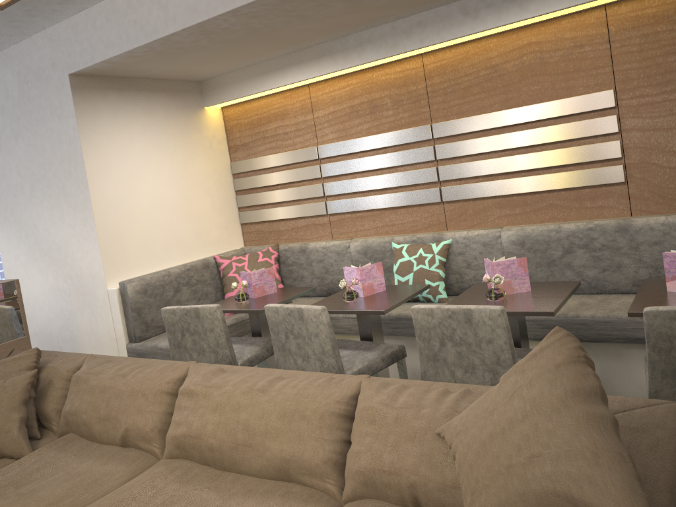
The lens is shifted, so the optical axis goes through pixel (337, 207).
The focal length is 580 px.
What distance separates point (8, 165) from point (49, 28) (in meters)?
1.10

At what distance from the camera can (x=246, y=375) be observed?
2.08 metres

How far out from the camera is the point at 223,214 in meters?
4.60

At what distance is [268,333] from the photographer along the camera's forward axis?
3487 millimetres

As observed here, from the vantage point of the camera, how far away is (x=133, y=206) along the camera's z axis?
3.92m

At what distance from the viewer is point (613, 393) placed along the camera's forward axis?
2.89 metres

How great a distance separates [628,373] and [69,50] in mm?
3611

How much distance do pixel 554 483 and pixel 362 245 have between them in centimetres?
283

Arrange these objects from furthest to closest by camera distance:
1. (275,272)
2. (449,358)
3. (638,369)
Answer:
(275,272) > (638,369) > (449,358)

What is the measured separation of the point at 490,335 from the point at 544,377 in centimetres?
88

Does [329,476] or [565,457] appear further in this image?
[329,476]

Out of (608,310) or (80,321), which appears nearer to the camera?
(608,310)

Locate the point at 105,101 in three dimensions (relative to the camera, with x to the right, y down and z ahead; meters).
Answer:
(-1.52, -0.70, 3.82)

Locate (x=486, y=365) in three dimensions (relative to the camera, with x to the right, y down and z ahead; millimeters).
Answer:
(545, 580, 2146)

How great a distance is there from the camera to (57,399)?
2.56 meters

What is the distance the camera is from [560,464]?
3.68 ft

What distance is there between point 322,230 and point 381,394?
8.60 feet

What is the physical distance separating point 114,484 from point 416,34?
2774mm

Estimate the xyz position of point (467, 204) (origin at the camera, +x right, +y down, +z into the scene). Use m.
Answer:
(0.81, -0.02, 3.66)

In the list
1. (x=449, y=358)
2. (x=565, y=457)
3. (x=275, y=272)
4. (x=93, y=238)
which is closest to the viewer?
(x=565, y=457)

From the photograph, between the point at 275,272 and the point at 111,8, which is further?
the point at 275,272

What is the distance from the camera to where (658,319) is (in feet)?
5.83

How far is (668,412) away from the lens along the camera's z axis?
1.41 m
